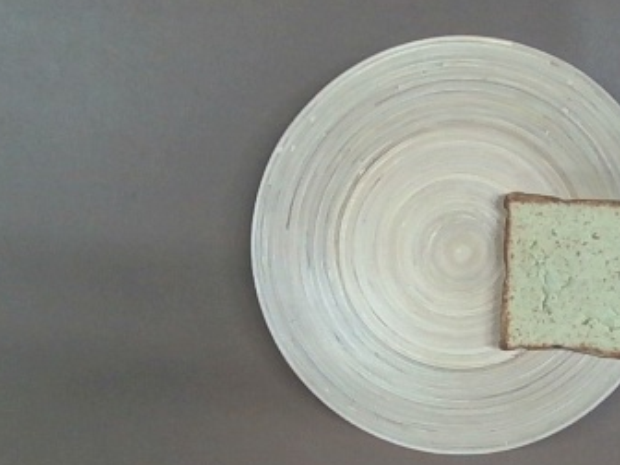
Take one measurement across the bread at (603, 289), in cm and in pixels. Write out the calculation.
Physical size: about 10.7 cm
Opposite edges: (599, 354), (610, 201)
Size in the image = sqrt((610 - 599)^2 + (354 - 201)^2) = 153 px
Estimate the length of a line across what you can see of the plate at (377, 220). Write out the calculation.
Physical size: about 29.9 cm
Opposite edges: (412, 448), (493, 39)
Size in the image = sqrt((493 - 412)^2 + (448 - 39)^2) = 417 px
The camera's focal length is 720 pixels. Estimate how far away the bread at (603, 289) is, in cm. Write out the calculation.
Depth = focal length * physical size / size in the image = 720 * 10.7 / 153 = 50.4 cm
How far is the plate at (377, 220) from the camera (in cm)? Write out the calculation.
Depth = focal length * physical size / size in the image = 720 * 29.9 / 417 = 51.6 cm
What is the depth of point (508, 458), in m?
0.574
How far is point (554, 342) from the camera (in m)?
0.516
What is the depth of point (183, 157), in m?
0.540
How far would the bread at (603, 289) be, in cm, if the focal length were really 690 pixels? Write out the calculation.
Depth = focal length * physical size / size in the image = 690 * 10.7 / 153 = 48.3 cm
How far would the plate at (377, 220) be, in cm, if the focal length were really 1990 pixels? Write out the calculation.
Depth = focal length * physical size / size in the image = 1990 * 29.9 / 417 = 142.7 cm
